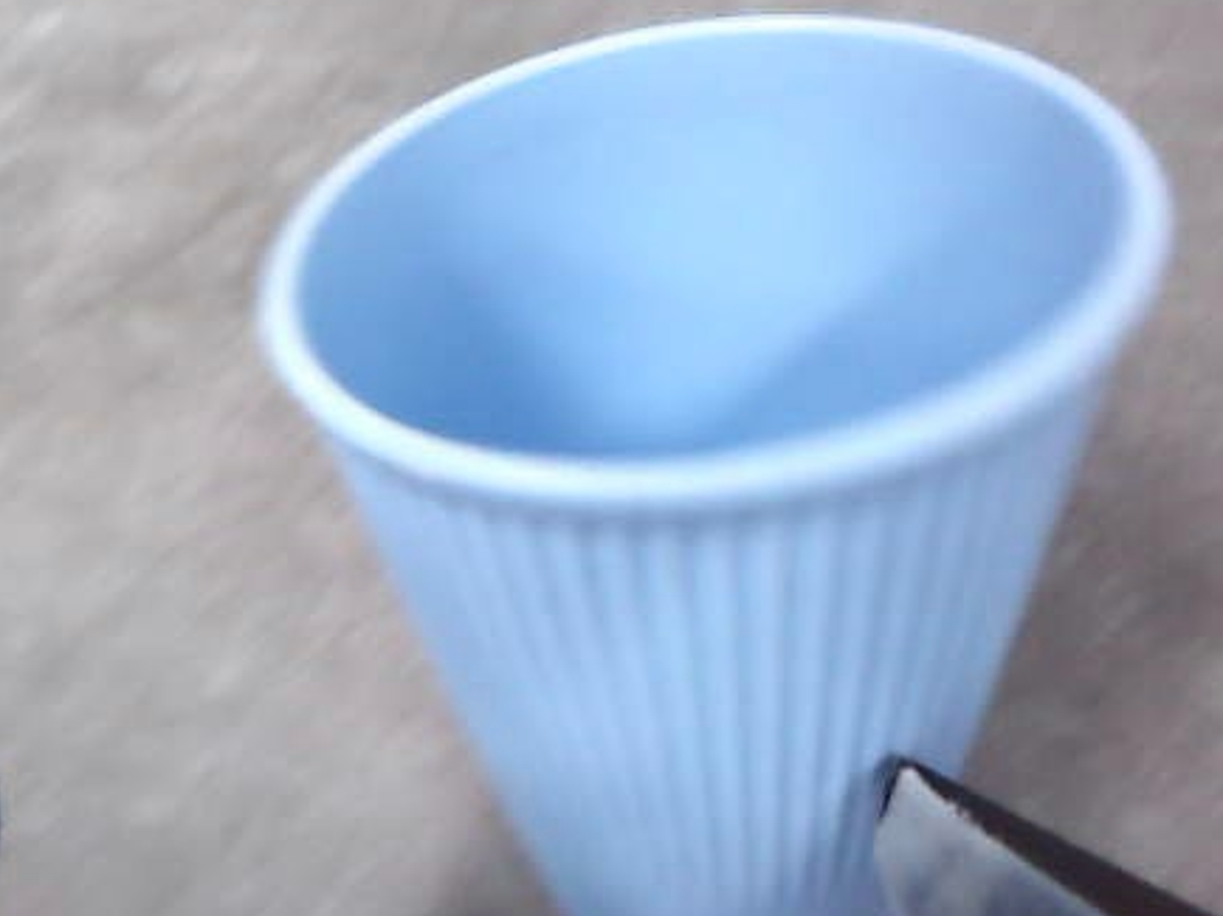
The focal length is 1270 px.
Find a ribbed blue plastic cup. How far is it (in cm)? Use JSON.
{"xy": [700, 336], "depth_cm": 16.1}
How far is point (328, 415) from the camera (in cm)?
11.5
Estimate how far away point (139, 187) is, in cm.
34.2
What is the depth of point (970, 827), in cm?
9.6
